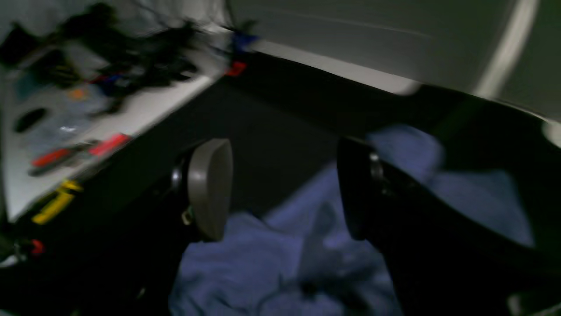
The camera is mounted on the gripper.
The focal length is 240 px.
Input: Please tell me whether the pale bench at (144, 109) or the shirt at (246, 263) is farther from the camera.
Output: pale bench
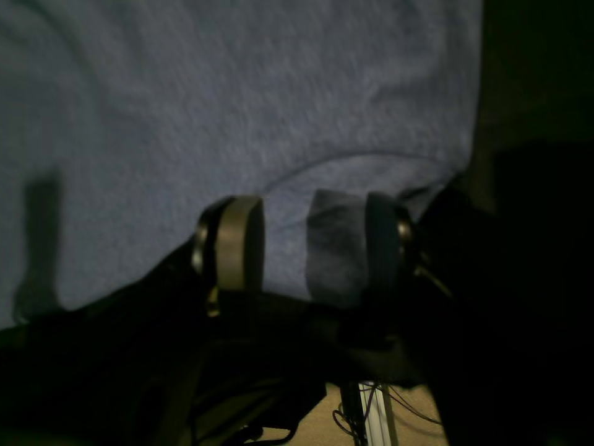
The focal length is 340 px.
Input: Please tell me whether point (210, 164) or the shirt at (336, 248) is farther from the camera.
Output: point (210, 164)
